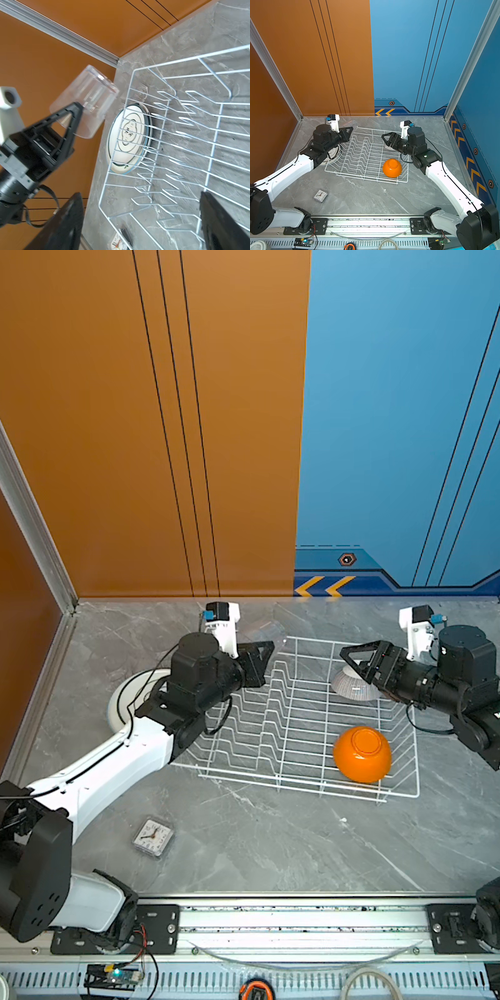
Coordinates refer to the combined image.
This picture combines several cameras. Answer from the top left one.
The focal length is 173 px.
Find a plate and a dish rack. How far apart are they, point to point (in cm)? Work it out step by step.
Plate: pixel (129, 137), depth ≈ 53.0 cm
Dish rack: pixel (216, 129), depth ≈ 33.9 cm
Offset across the image ≈ 19.1 cm
Depth offset = 53.0 - 33.9 = 19.1 cm
Total distance = √(offset across the image² + depth offset²) = √(19.1² + 19.1²) = 27.0 cm
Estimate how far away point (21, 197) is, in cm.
24.3
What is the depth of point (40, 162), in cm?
23.3
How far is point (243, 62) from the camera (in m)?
0.35
